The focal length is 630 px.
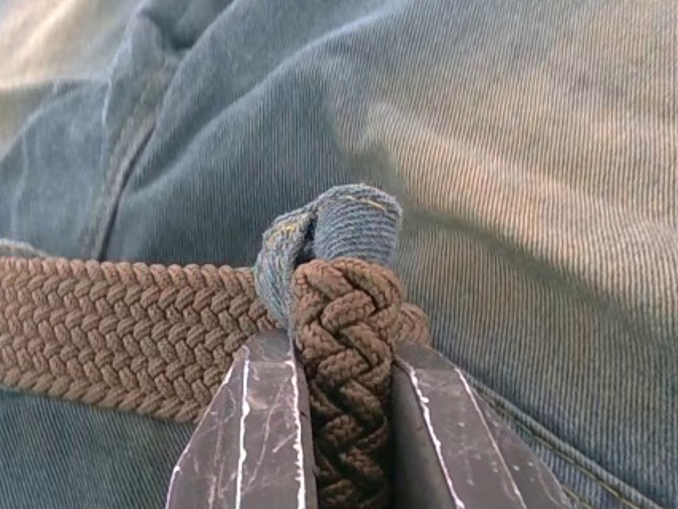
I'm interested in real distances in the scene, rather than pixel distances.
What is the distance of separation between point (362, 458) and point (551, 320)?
0.063m

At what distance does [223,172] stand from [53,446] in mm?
82

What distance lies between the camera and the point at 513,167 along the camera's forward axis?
0.152m

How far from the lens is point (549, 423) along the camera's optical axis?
11.6 cm

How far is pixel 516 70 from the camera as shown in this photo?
0.565 feet

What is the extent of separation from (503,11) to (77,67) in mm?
163

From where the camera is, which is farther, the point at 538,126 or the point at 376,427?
the point at 538,126

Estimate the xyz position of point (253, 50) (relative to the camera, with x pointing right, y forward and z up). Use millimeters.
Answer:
(-27, 201, 65)

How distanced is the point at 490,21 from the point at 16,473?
170 mm

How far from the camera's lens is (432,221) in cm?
14.8

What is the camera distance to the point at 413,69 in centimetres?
17.7

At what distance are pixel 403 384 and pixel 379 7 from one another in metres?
0.148

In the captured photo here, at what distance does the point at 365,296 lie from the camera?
0.288ft

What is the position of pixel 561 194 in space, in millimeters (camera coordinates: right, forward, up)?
(49, 143, 13)

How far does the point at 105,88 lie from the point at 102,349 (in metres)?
0.126

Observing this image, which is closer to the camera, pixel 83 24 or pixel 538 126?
pixel 538 126

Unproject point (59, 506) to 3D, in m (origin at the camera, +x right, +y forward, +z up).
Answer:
(-0.060, 0.127, -0.054)

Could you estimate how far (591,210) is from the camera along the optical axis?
139mm

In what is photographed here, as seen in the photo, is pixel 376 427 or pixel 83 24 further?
pixel 83 24

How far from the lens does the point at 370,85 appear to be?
175 millimetres

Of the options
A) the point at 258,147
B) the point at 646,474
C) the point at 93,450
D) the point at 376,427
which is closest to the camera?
the point at 376,427

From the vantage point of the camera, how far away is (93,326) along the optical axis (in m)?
0.126

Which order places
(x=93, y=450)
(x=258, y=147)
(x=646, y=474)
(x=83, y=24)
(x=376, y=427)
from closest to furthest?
1. (x=376, y=427)
2. (x=646, y=474)
3. (x=93, y=450)
4. (x=258, y=147)
5. (x=83, y=24)
